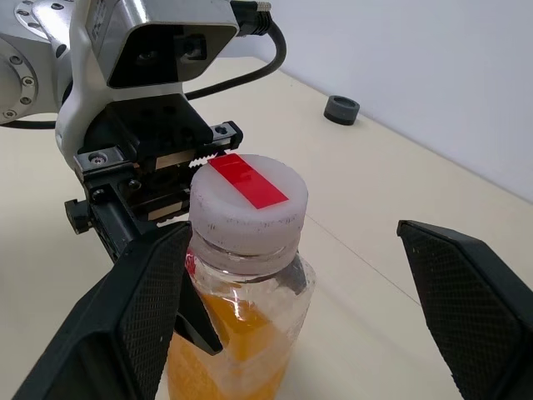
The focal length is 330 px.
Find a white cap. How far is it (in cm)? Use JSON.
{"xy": [222, 216], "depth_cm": 10.2}
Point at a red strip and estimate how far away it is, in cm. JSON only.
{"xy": [261, 193], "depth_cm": 11.1}
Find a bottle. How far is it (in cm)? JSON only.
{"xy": [252, 279], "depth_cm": 11.3}
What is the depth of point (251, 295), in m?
0.115
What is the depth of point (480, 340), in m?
0.066
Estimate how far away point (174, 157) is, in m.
0.139
